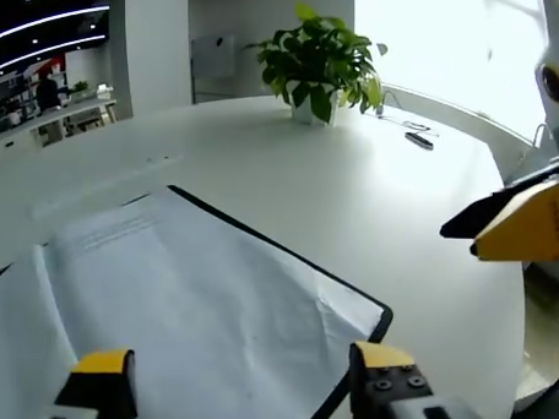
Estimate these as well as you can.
I'm checking: point column 70, row 262 further than 300 mm from the camera? (yes/no) no
Now determine: point column 372, row 287 or point column 437, row 339, which is farther from the camera? point column 372, row 287
Which one is closer to the lens, point column 411, row 262 or point column 195, row 21, in this image? point column 411, row 262
